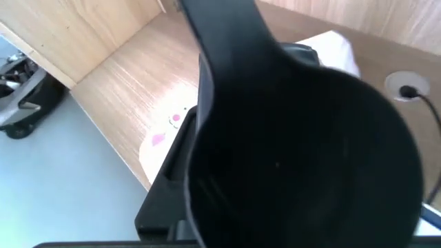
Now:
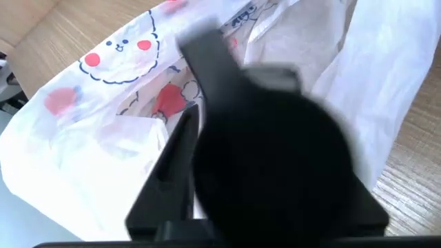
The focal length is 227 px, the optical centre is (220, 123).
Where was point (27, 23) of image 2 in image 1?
[91, 67]
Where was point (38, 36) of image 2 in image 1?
[98, 77]
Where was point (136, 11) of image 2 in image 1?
[178, 71]
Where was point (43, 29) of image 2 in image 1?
[101, 72]
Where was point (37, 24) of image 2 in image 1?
[97, 68]
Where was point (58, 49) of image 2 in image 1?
[118, 91]
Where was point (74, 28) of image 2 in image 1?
[128, 76]
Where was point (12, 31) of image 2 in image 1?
[80, 73]
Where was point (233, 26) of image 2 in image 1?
hidden
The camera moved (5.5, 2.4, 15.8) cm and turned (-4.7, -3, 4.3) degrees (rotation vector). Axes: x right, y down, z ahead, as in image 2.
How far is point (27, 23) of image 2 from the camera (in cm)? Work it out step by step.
Match in image 1: (91, 67)
Lens distortion: small
Corrected for the turn = (91, 67) rotated by (4.7, 3, -4.3) degrees = (99, 58)
Parallax in x = 99 - 27 = 72 px
Pixels from centre = 99 - 220 = -121 px
Depth = (focal length * move right - pixels from centre * move ahead) / parallax = (227 * 5.5 - (-121) * 15.8) / 72 = (1248.5 - (-1911.8)) / 72 = 3160.3 / 72 = 43.9 cm
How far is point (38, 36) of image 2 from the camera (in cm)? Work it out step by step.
Match in image 1: (98, 77)
Lens distortion: small
Corrected for the turn = (98, 77) rotated by (4.7, 3, -4.3) degrees = (107, 68)
Parallax in x = 107 - 38 = 69 px
Pixels from centre = 107 - 220 = -113 px
Depth = (focal length * move right - pixels from centre * move ahead) / parallax = (227 * 5.5 - (-113) * 15.8) / 69 = (1248.5 - (-1785.4)) / 69 = 3033.9 / 69 = 44.0 cm
